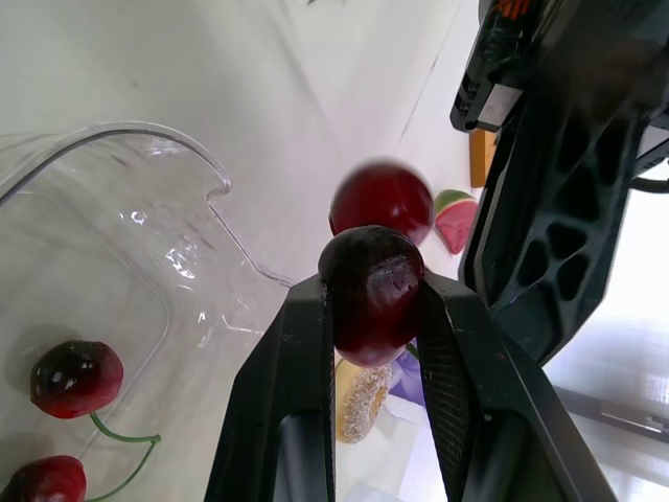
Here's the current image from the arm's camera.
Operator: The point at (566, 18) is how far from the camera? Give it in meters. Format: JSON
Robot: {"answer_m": 0.089}
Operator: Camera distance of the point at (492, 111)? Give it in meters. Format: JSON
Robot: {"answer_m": 0.111}
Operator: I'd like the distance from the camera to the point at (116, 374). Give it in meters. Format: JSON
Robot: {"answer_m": 0.184}
